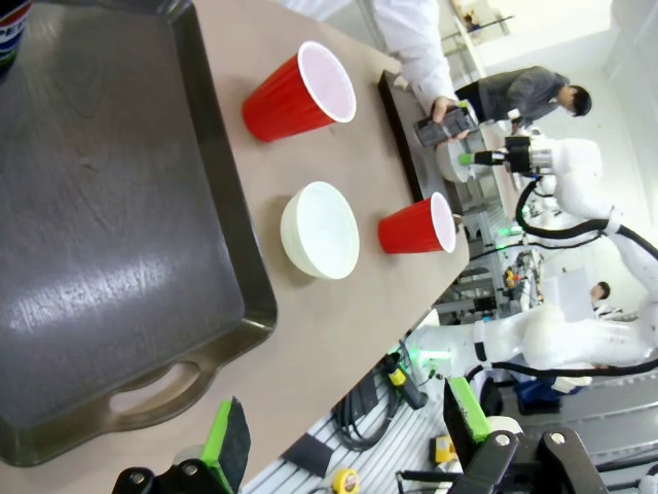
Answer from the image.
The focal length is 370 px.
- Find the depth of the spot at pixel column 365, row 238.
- Approx. 0.58 metres
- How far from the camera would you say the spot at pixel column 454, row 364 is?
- Approx. 0.92 metres
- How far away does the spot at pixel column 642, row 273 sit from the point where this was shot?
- Approx. 0.56 metres
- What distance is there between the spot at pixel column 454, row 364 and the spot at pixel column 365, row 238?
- Approx. 0.55 metres
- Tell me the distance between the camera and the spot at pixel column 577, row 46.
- Approx. 2.90 metres
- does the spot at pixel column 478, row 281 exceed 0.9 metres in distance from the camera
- Yes
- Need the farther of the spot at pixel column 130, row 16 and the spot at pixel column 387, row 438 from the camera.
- The spot at pixel column 387, row 438
